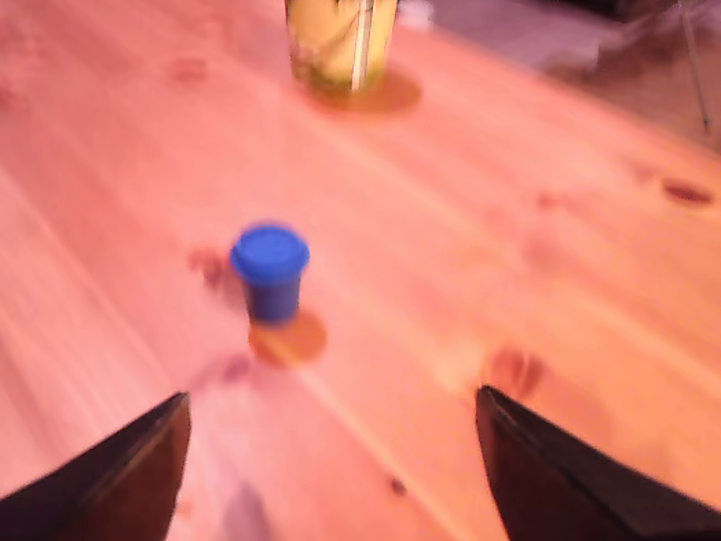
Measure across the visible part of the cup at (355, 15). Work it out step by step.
True size ≈ 7.5 cm
Endpoints: (286, 15), (395, 15)
Size in pixels = 395 - 286 = 109 px
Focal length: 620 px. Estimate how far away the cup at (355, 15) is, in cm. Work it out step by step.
Distance = focal length · true size / size in pixels = 620 · 7.5 / 109 = 42.7 cm
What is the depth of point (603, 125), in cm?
42.6
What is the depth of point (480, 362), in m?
0.285
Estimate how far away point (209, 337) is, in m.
0.295
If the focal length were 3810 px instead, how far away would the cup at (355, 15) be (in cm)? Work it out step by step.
Distance = focal length · true size / size in pixels = 3810 · 7.5 / 109 = 262.2 cm
